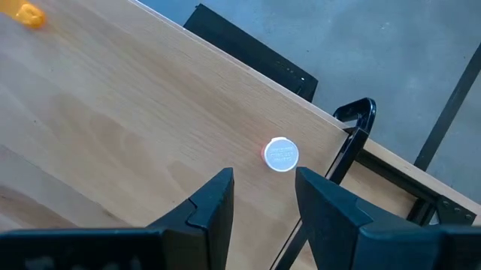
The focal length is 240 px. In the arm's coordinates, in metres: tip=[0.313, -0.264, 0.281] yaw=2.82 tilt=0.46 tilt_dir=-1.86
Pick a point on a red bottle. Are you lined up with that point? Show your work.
Red bottle: pixel (282, 156)
Where the gripper would land: (257, 167)
Error right in the image ≈ 0.016 m
Error up in the image ≈ 0.011 m
Image right, in the arm's axes = (cos(yaw), sin(yaw)) = (cos(2.82), sin(2.82)) = (-0.949, 0.316)
Image up, in the arm's axes = (-sin(yaw), cos(yaw)) = (-0.316, -0.949)
Move = error right × image right + error up × image up = 0.016 × (-0.949, 0.316) + 0.011 × (-0.316, -0.949) = (-0.019, -0.005) m
New position = tip + move = (0.313, -0.264) + (-0.019, -0.005) = (0.294, -0.269) m
Distance to move = √((-0.019)² + (-0.005)²) = 0.01965 m
Lined up (within 0.02 m)? 0.01965 < 0.02, so yes
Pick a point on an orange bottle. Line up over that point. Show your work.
Orange bottle: pixel (31, 15)
Where the gripper would land: (257, 167)
Error right in the image ≈ -0.226 m
Error up in the image ≈ 0.151 m
Image right, in the arm's axes = (cos(yaw), sin(yaw)) = (cos(2.82), sin(2.82)) = (-0.949, 0.316)
Image up, in the arm's axes = (-sin(yaw), cos(yaw)) = (-0.316, -0.949)
Move = error right × image right + error up × image up = -0.226 × (-0.949, 0.316) + 0.151 × (-0.316, -0.949) = (0.167, -0.215) m
New position = tip + move = (0.313, -0.264) + (0.167, -0.215) = (0.480, -0.479) m
Distance to move = √(0.167² + (-0.215)²) = 0.272 m
Lined up to begin with (within 0.02 m)? 0.272 ≥ 0.02, so no
